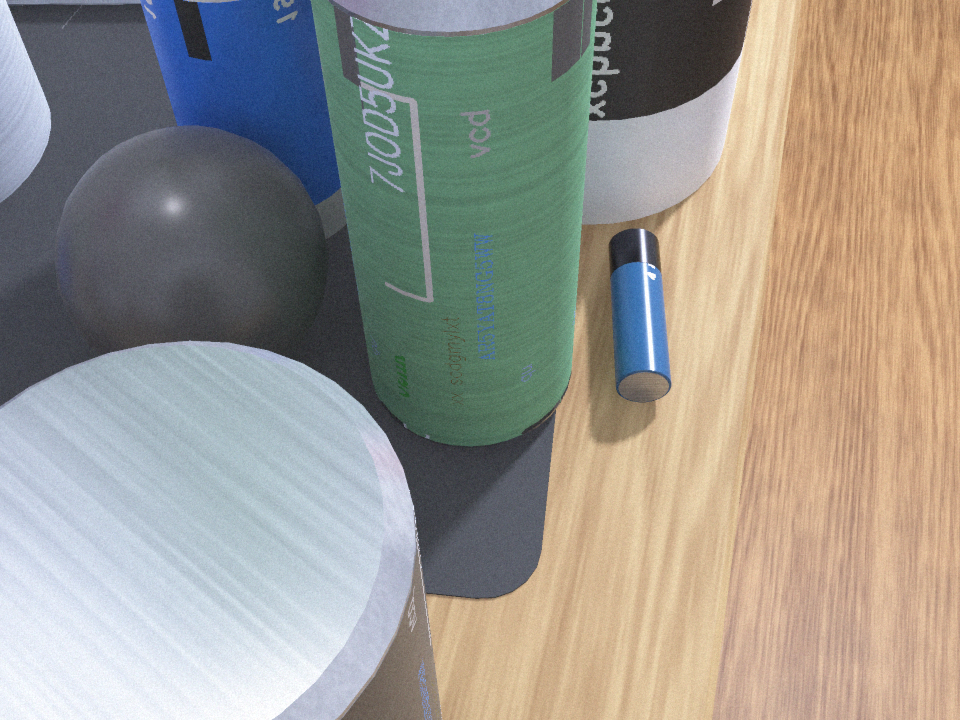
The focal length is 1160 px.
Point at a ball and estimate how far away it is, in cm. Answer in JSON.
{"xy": [191, 245], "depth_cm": 25.9}
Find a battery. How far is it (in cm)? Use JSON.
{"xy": [638, 316], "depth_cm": 30.3}
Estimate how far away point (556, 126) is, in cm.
21.7
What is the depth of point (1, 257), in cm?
33.9
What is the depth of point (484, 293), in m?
0.244
